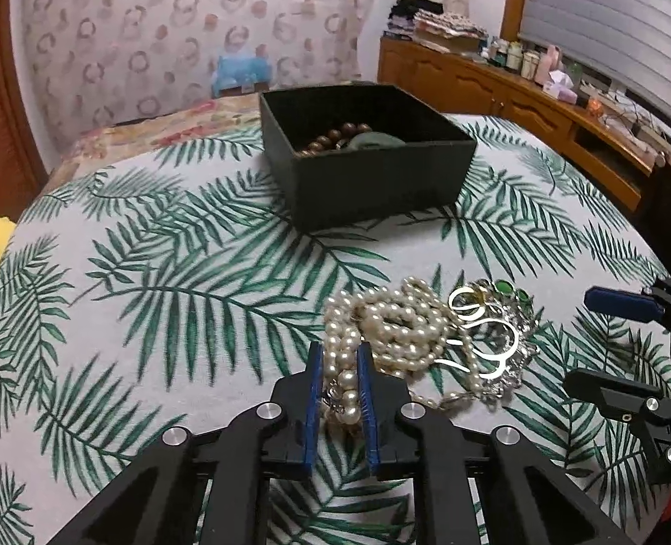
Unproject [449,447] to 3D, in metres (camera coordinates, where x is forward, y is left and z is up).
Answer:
(0.062, -0.027, -0.042)

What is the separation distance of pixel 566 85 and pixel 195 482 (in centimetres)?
158.1

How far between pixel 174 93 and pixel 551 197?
2064mm

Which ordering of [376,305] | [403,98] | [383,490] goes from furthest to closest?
[403,98]
[376,305]
[383,490]

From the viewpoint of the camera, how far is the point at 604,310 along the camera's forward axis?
142 millimetres

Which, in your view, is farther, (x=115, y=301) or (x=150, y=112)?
(x=150, y=112)

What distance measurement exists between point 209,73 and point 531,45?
1983mm

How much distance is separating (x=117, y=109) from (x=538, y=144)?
2155mm

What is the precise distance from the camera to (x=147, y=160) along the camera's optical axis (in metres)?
0.259

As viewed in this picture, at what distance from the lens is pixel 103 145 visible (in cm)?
89.6

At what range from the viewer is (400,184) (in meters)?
0.189

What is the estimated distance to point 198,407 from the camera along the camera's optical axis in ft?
0.399

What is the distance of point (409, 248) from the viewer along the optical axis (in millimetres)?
192

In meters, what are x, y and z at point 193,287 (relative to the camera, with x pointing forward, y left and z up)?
(0.165, 0.082, -0.008)

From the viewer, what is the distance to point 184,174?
0.788 feet

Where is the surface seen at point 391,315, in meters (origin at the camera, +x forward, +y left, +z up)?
(0.153, -0.028, -0.021)

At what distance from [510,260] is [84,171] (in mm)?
1198

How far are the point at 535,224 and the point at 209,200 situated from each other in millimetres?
266

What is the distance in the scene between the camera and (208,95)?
1.638 metres

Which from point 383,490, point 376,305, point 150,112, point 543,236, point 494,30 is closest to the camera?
point 383,490

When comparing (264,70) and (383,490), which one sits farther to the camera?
(264,70)

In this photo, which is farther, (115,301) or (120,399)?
(115,301)

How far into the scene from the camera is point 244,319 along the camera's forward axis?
0.154 meters
